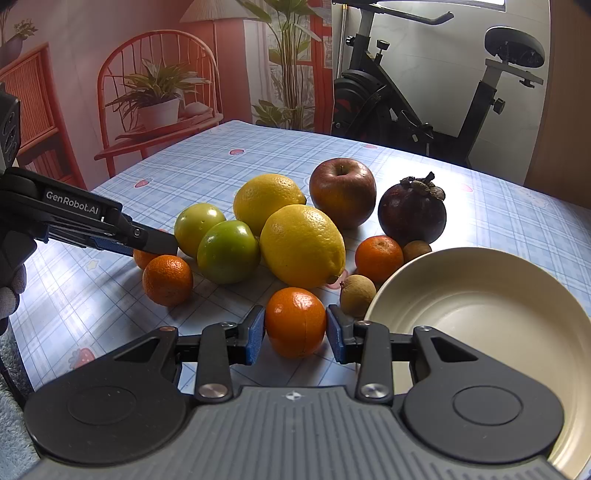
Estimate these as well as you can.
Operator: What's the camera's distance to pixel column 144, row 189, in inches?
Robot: Somewhere near 13.7 inches.
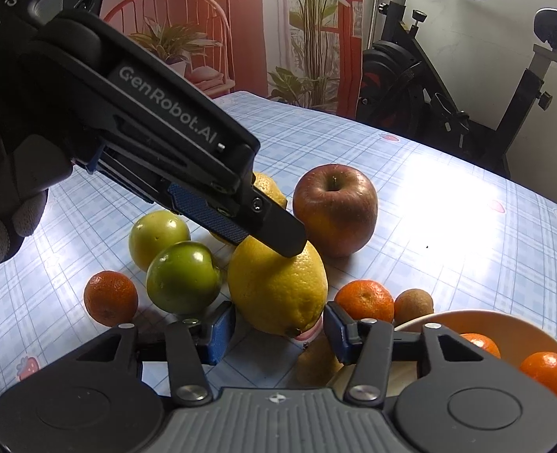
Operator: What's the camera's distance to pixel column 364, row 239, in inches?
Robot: Somewhere near 7.4 inches.
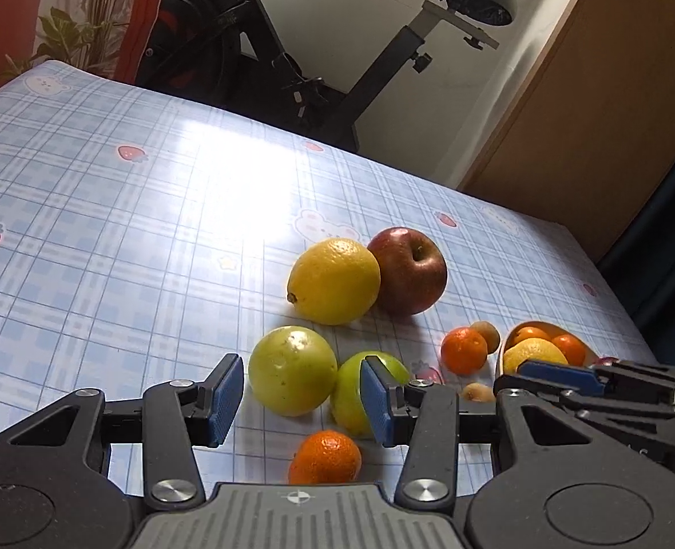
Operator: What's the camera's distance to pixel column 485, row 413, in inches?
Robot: Somewhere near 3.6 inches.
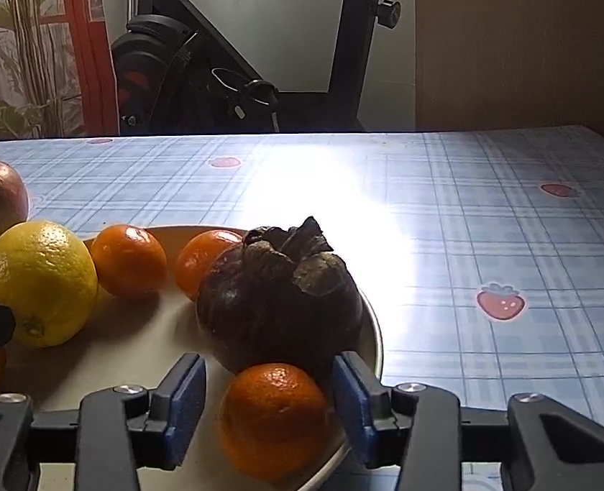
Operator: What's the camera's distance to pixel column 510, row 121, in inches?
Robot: Somewhere near 21.8 inches.
